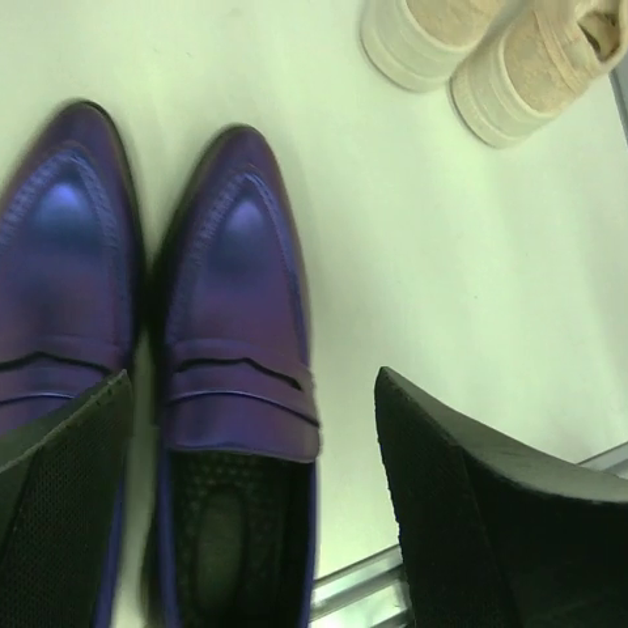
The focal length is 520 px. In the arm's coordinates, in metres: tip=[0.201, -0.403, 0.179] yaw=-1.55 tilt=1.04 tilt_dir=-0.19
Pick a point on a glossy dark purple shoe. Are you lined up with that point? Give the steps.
Glossy dark purple shoe: at (47, 297)
Where the gripper would land, going straight down: (185, 380)
Offset right in the image ≈ -0.061 m
Offset up in the image ≈ 0.038 m
Image right, in the arm's axes = (cos(yaw), sin(yaw)) = (cos(-1.55), sin(-1.55)) = (0.021, -1.000)
Image up, in the arm's axes = (-sin(yaw), cos(yaw)) = (1.000, 0.021)
Move = offset right × image right + offset up × image up = -0.061 × (0.021, -1.000) + 0.038 × (1.000, 0.021) = (0.037, 0.062) m
New position = tip + move = (0.201, -0.403) + (0.037, 0.062) = (0.238, -0.341) m
Distance to move = √(0.037² + 0.062²) = 0.072 m
Lined up (within 0.02 m)? 0.072 ≥ 0.02, so no
